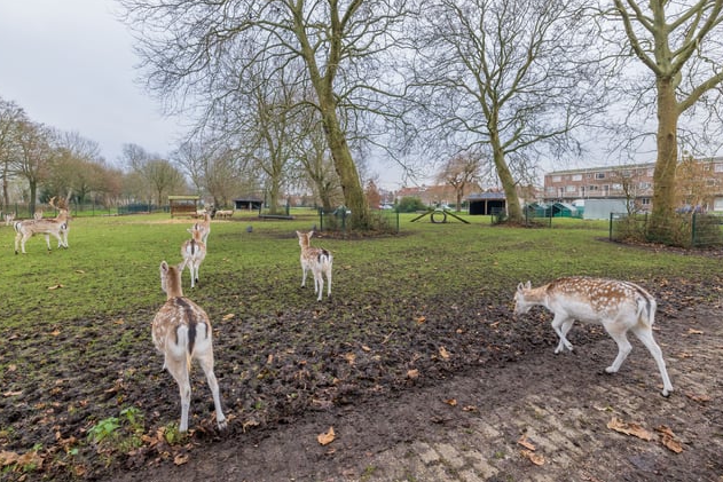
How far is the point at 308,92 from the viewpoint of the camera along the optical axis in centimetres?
1720

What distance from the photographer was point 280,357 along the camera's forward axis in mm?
4409

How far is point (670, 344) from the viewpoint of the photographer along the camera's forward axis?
4770 millimetres

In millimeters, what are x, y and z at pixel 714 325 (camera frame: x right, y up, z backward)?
(5804, -1391, -5369)

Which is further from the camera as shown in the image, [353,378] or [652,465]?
[353,378]

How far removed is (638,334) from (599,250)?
461 inches

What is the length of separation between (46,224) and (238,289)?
11.2 metres

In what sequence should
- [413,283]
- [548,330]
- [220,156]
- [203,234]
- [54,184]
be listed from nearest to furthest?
[548,330] < [413,283] < [203,234] < [220,156] < [54,184]

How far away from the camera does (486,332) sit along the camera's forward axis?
523 centimetres

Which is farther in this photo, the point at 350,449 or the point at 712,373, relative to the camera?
the point at 712,373

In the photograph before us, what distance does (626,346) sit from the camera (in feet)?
12.7

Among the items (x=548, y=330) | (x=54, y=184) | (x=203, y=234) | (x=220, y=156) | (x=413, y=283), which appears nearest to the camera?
(x=548, y=330)

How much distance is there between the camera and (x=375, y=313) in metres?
6.12

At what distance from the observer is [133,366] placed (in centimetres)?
419

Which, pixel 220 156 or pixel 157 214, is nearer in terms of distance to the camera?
pixel 220 156

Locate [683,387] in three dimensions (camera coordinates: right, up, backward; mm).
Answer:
(3546, -1611, -3631)

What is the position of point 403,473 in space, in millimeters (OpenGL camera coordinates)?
(322, -1728, -2585)

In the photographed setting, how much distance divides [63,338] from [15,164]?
46753mm

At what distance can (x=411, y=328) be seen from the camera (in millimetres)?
5408

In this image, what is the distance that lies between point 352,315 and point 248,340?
5.90 feet

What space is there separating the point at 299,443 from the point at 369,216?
1677 centimetres

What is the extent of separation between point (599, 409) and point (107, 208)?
2969 inches

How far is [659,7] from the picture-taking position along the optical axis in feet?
43.4
